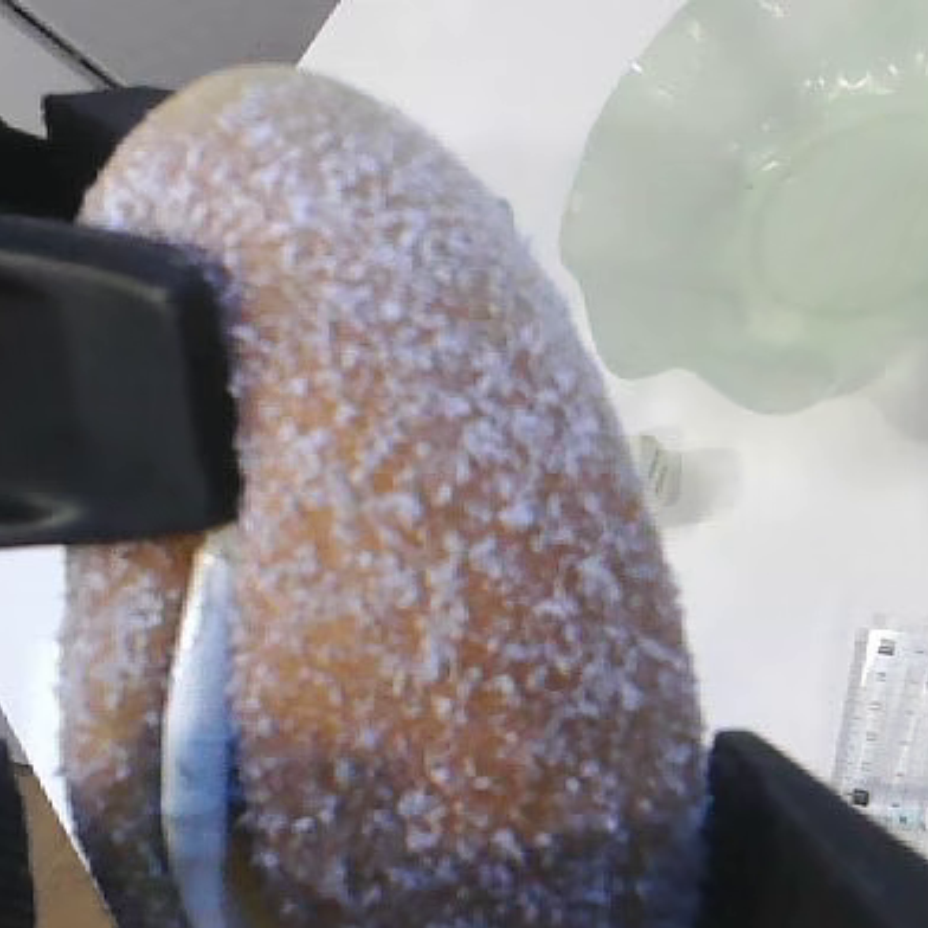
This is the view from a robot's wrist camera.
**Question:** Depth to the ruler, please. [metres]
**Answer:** About 0.388 m

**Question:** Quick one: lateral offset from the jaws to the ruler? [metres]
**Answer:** Right: 0.183 m

